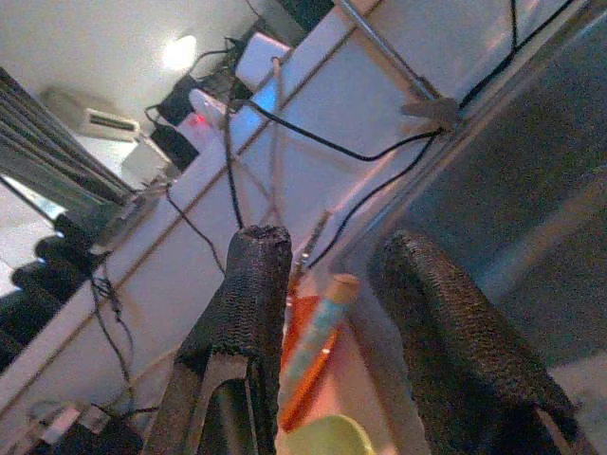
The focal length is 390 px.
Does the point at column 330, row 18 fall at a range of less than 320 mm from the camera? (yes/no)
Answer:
no
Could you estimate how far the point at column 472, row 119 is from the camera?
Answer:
505 mm
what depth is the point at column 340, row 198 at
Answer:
577 mm
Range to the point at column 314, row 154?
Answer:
558 mm
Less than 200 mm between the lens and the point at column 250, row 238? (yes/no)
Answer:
yes
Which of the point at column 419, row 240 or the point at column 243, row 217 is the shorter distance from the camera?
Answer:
the point at column 419, row 240
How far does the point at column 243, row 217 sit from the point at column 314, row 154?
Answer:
141 mm
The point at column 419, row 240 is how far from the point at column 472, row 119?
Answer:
482 mm
